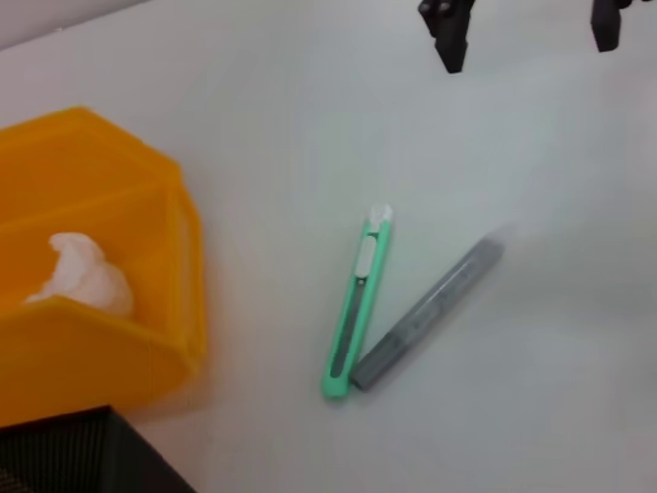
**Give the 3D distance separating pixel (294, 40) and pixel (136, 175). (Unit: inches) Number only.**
8.7

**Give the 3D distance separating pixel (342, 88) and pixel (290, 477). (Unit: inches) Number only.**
11.5

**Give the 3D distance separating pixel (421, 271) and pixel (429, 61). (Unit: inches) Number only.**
7.4

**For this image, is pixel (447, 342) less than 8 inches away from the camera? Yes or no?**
No.

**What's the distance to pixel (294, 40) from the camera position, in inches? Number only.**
24.1

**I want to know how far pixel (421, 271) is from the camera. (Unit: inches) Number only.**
17.5

